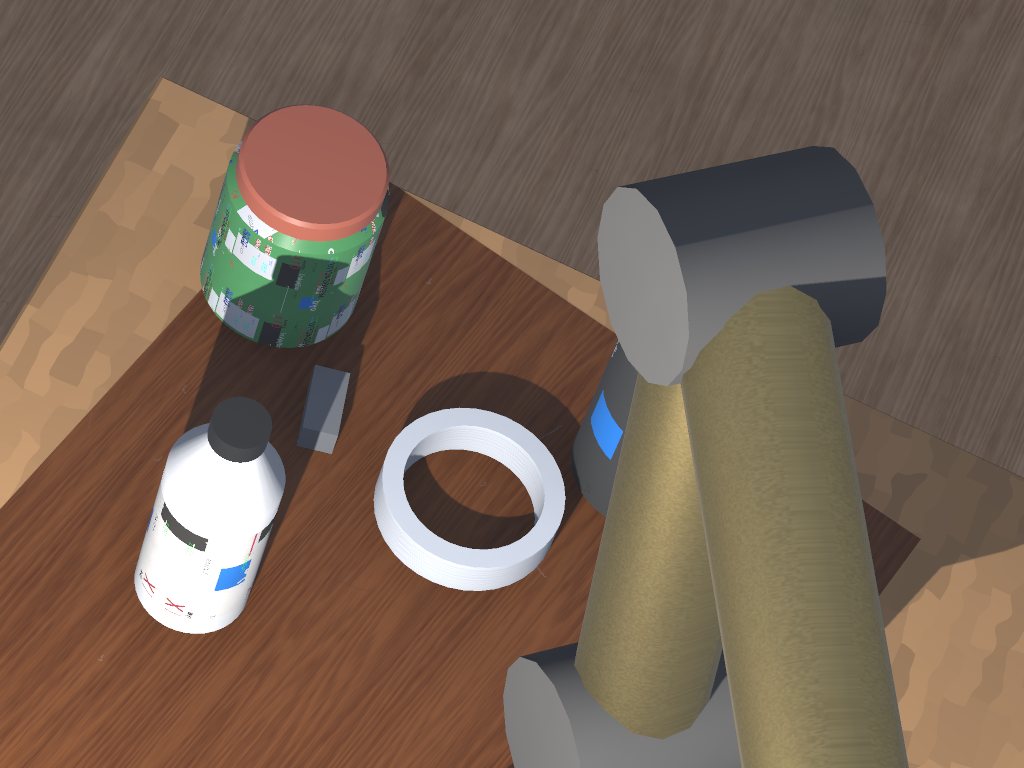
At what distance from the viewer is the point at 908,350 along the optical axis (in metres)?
3.547

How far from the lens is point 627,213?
6.127 feet

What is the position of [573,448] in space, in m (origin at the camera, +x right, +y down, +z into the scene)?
(0.033, 0.034, 2.400)

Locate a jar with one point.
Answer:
(295, 226)

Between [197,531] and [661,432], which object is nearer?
[661,432]

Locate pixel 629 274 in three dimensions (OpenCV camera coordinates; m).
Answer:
(0.049, -0.046, 1.879)

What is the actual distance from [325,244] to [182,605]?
0.668ft

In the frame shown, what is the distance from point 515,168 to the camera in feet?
11.682

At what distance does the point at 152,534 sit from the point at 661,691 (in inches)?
13.43

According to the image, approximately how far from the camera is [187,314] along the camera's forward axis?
240.5cm

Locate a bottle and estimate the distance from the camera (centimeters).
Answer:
(211, 520), 220.9 centimeters

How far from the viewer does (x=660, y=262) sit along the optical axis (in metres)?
1.847

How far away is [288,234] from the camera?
7.612ft

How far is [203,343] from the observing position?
239.7 centimetres

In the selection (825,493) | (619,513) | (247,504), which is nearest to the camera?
(825,493)

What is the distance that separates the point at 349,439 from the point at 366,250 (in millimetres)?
105

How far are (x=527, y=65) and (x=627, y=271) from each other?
1.753 meters

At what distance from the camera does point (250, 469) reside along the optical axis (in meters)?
2.199

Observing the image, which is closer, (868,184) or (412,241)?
(412,241)
